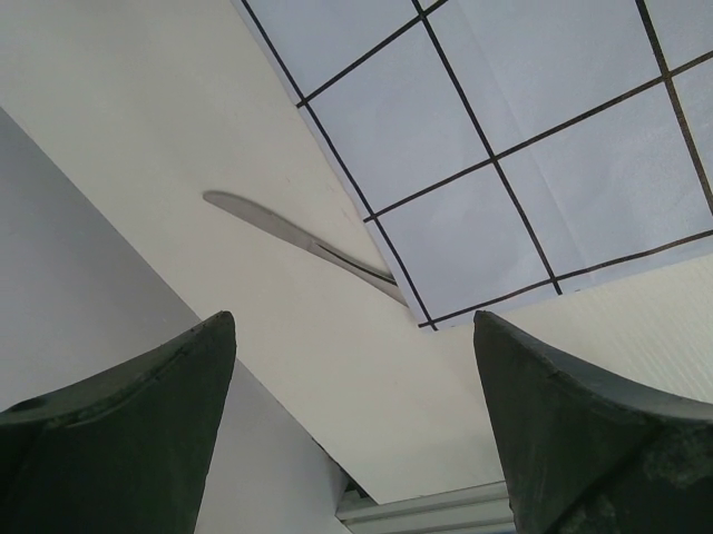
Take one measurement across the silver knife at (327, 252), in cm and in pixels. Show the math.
True size ≈ 15.9 cm
Edge pixels: (211, 191), (399, 290)
Size in pixels = √((399 − 211)² + (290 − 191)²) = 212 px
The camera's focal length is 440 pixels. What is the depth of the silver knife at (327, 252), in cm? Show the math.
Distance from the camera = focal length × true size / size in pixels = 440 × 15.9 / 212 = 33.0 cm
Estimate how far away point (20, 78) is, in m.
0.34
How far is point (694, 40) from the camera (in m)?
0.19
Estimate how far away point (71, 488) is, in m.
0.07
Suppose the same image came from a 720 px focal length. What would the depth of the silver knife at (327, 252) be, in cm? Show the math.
Distance from the camera = focal length × true size / size in pixels = 720 × 15.9 / 212 = 54.0 cm
